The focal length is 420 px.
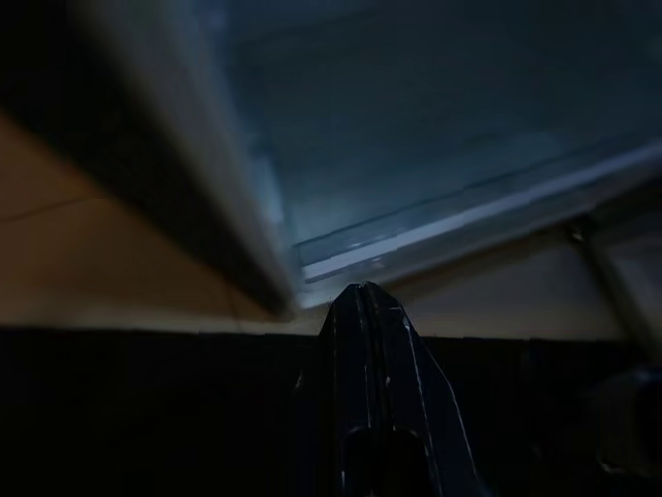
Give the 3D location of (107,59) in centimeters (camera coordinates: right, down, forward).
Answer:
(-4.6, -3.9, 8.4)

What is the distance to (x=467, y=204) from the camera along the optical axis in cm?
38.5

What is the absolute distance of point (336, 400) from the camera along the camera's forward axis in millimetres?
72

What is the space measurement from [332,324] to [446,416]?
3.2cm

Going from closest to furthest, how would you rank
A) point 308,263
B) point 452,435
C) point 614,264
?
1. point 452,435
2. point 308,263
3. point 614,264

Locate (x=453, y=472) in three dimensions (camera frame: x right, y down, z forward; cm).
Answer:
(1.8, 3.3, 6.2)

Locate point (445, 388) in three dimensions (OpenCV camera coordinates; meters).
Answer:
(0.020, 0.024, 0.072)

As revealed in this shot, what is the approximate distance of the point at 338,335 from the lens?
0.085m

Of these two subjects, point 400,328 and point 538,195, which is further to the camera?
point 538,195

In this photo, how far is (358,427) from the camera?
0.220 feet

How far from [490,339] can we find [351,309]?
0.597 meters

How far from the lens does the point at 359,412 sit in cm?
6.9

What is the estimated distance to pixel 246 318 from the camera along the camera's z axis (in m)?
0.612

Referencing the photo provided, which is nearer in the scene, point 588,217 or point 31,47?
point 31,47

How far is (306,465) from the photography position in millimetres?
66

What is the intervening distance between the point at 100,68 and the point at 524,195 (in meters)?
0.376

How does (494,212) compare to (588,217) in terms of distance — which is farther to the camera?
(588,217)

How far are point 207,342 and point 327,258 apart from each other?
1.071 ft

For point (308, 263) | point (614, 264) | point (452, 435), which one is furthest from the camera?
point (614, 264)

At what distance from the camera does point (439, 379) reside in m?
0.074

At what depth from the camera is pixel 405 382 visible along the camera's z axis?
7.2cm
